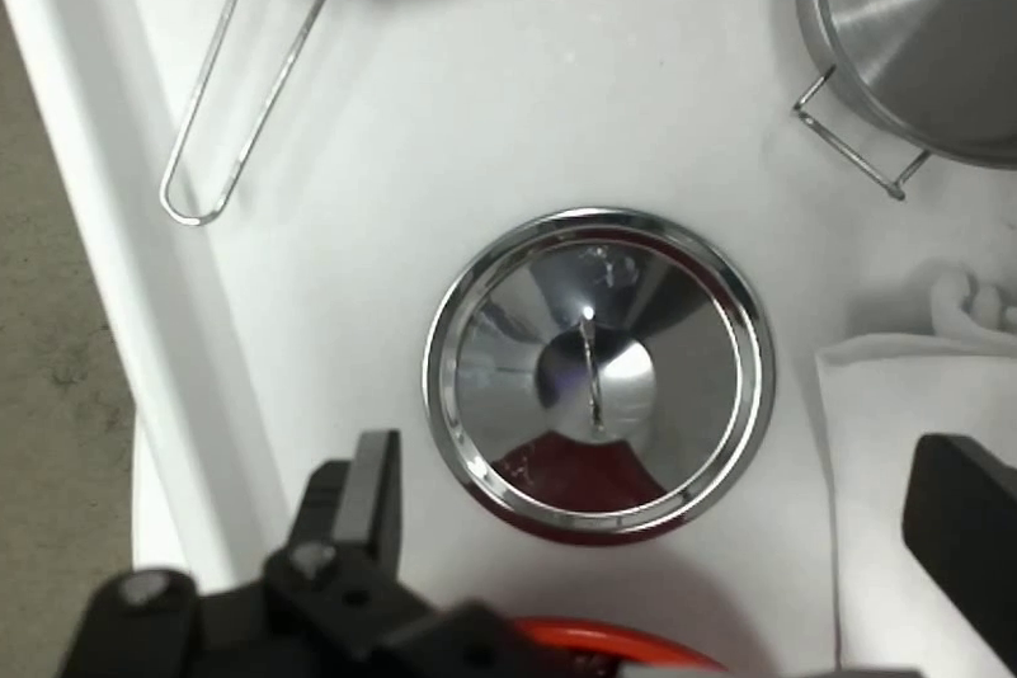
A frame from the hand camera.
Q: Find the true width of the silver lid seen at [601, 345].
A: 3.9 inches
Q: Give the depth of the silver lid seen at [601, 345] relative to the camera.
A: 10.5 inches
